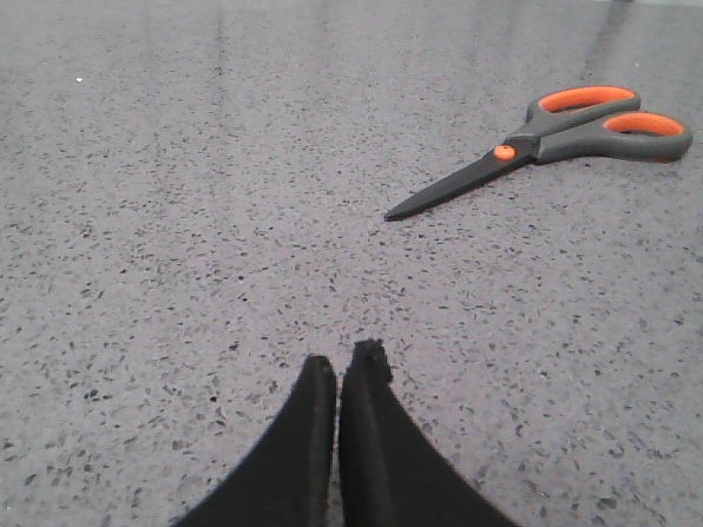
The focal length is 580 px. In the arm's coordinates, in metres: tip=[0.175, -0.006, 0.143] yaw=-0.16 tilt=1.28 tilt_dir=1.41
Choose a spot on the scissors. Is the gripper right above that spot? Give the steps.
Scissors: at (582, 120)
Spot straight below the gripper: (328, 502)
Error right in the picture ≈ 0.135 m
Error up in the picture ≈ 0.217 m
Picture right, in the arm's axes = (cos(yaw), sin(yaw)) = (cos(-0.16), sin(-0.16)) = (0.987, -0.159)
Picture up, in the arm's axes = (-sin(yaw), cos(yaw)) = (0.159, 0.987)
Move = error right * picture right + error up * picture up = 0.135 * (0.987, -0.159) + 0.217 * (0.159, 0.987) = (0.168, 0.193) m
Goal = tip + move = (0.175, -0.006) + (0.168, 0.193) = (0.343, 0.187) m
Length of the move = sqrt(0.168^2 + 0.193^2) = 0.256 m
Lined up (within 0.02 m)? 0.256 >= 0.02, so no
